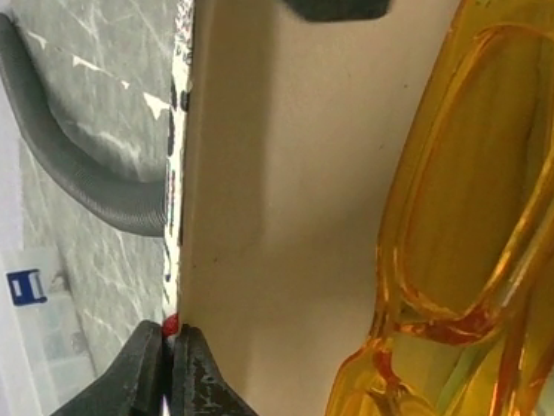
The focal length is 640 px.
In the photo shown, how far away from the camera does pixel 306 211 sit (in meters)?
0.13

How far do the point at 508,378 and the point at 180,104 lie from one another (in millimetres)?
82

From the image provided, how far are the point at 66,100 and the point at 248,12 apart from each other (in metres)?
0.34

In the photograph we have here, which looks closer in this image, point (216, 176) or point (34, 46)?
point (216, 176)

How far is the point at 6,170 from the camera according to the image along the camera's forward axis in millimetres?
561

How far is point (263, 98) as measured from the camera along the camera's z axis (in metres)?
0.12

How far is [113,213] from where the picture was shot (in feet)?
1.00

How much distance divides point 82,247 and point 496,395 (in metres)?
0.35

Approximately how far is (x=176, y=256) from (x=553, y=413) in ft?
0.25

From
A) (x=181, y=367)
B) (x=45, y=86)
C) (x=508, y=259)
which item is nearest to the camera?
(x=181, y=367)

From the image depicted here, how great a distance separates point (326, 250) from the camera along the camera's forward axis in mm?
139

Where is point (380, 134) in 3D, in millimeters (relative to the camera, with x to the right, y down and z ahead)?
(21, -15, 138)

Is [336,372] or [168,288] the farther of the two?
[336,372]

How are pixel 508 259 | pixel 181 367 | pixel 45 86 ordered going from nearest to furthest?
pixel 181 367 → pixel 508 259 → pixel 45 86

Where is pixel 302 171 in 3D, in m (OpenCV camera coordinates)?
(0.005, -0.007, 0.130)

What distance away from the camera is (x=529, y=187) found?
131 mm

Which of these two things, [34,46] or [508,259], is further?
[34,46]

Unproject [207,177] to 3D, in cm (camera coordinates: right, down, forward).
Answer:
(-1.3, -0.5, 11.9)

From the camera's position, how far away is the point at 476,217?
13.6cm

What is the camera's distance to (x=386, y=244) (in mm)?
143

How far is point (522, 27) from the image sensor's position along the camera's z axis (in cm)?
12.8

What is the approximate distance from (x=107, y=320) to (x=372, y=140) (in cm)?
30.7

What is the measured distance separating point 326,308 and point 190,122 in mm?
54
